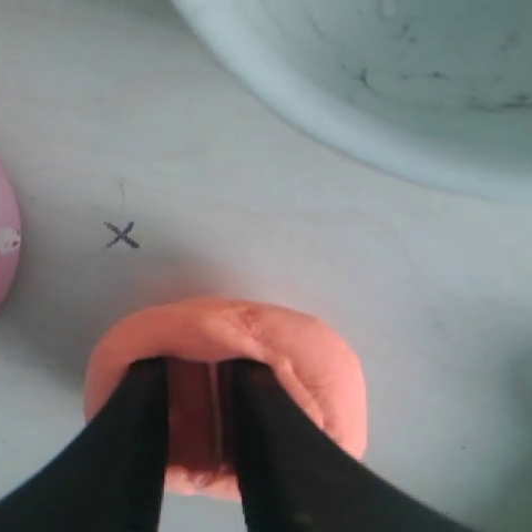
(1) Robot, is the bowl at column 430, row 91 under 4 cm from your finger tips?
Solution: No.
